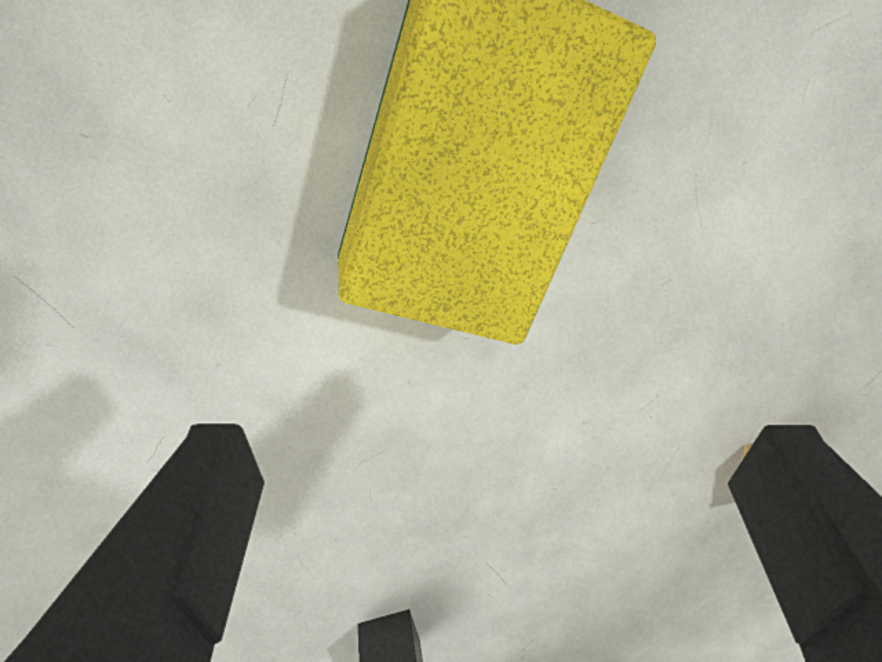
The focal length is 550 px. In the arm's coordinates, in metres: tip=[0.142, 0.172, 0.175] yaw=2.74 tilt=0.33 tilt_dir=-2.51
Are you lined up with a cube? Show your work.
Cube: pixel (389, 639)
Spot straight below the gripper: (431, 291)
Error right in the image ~ -0.019 m
Error up in the image ~ -0.199 m
Image right, in the arm's axes = (cos(yaw), sin(yaw)) = (cos(2.74), sin(2.74)) = (-0.920, 0.391)
Image up, in the arm's axes = (-sin(yaw), cos(yaw)) = (-0.391, -0.920)
Move = error right * image right + error up * image up = -0.019 * (-0.920, 0.391) + (-0.199) * (-0.391, -0.920) = (0.095, 0.176) m
Goal = tip + move = (0.142, 0.172) + (0.095, 0.176) = (0.237, 0.348) m
Distance to move = sqrt(0.095**2 + 0.176**2) = 0.200 m
Lined up (within 0.02 m)? 0.200 >= 0.02, so no
